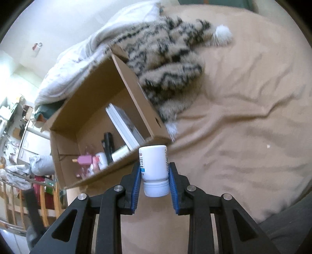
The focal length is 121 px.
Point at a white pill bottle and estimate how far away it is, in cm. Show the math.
Position in the image: (154, 168)
Edge pixels: (140, 172), (168, 170)
Size in the image = √((168 - 140)² + (172 - 170)²) = 28 px
Real size ≈ 2.5 cm
Distance = focal length · real size / size in the image = 121 · 2.5 / 28 = 10.8 cm
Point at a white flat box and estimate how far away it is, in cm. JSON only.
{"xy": [125, 125], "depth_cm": 21.7}
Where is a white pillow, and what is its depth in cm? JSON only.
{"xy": [78, 64], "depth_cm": 49.2}
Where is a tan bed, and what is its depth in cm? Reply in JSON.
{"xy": [243, 127], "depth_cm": 15.5}
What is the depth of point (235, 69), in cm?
19.0
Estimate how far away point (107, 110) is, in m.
0.236
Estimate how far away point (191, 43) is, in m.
0.257
